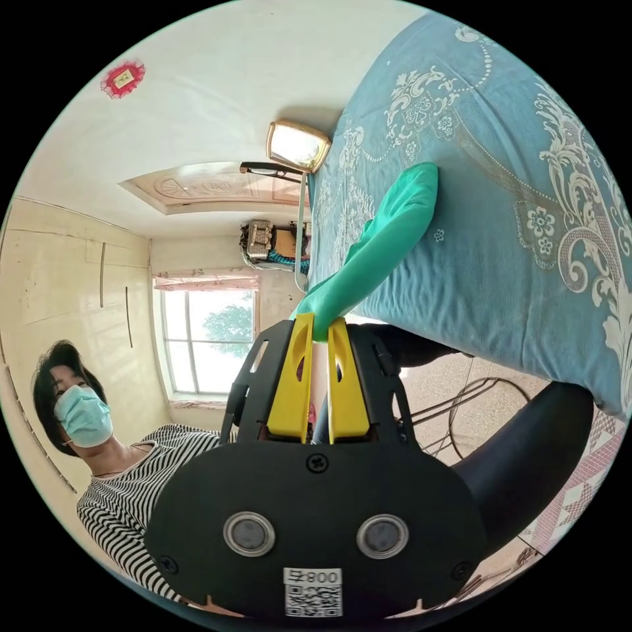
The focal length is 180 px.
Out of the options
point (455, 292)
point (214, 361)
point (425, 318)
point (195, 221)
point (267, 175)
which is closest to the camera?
point (455, 292)

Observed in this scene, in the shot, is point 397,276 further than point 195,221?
No

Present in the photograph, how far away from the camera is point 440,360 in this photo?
881 millimetres

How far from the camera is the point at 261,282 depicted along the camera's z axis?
343.6 centimetres

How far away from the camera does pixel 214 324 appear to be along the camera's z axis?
3654 mm

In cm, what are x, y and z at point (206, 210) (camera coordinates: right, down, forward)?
(-154.2, -150.8, 200.6)

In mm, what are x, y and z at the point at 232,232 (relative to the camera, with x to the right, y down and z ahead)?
(-1577, -1619, 2945)

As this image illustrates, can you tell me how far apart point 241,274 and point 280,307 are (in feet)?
3.294

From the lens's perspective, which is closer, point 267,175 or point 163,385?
point 267,175

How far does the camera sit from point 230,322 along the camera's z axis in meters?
3.701

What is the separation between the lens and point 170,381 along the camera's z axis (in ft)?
11.939

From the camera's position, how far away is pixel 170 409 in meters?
3.372

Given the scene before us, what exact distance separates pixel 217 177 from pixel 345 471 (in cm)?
225.9

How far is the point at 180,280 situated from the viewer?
306.6cm

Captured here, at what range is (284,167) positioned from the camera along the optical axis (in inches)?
47.48

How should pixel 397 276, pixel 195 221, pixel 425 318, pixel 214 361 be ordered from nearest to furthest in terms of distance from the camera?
pixel 425 318 → pixel 397 276 → pixel 195 221 → pixel 214 361

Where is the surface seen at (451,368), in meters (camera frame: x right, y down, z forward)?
(0.707, 0.253, 0.806)

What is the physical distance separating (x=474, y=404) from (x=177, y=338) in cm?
498.8

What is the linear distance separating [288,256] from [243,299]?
1469 millimetres

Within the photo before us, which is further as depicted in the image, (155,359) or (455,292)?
(155,359)

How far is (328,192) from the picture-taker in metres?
0.897

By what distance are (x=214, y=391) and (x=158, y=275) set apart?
300.2cm

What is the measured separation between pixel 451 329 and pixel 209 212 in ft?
9.699
